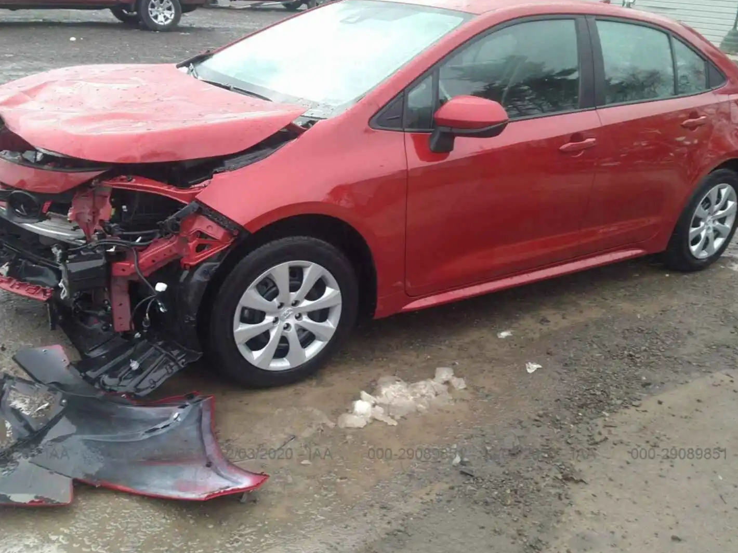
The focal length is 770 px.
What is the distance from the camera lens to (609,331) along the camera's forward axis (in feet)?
14.1

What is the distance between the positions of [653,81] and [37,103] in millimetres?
3300

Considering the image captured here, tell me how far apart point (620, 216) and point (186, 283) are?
2.58m

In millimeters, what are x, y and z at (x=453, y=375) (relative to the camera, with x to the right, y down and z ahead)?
(411, 477, 3733)

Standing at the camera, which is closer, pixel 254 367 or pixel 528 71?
pixel 254 367

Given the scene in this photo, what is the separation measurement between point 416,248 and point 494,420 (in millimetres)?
852

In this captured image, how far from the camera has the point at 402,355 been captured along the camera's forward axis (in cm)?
386

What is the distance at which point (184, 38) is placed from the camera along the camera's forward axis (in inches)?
548

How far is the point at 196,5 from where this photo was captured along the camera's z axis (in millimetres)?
14946

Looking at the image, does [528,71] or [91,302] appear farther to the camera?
[528,71]

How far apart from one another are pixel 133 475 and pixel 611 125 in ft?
9.75

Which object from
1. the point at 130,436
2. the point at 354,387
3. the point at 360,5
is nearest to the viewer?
the point at 130,436

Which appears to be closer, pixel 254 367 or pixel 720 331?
pixel 254 367

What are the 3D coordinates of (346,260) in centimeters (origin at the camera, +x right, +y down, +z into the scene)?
(-10, -7, 343)

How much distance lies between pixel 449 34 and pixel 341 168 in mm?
942

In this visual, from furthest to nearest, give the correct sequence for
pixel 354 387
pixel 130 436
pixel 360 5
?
pixel 360 5, pixel 354 387, pixel 130 436

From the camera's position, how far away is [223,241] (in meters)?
3.00

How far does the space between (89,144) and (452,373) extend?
6.40ft

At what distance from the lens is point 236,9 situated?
69.0 feet

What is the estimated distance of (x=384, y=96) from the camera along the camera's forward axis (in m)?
3.43

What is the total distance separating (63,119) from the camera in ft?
10.4

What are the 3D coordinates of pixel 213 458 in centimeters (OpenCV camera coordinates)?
(-57, 67, 282)

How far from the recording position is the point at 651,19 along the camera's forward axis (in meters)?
4.47
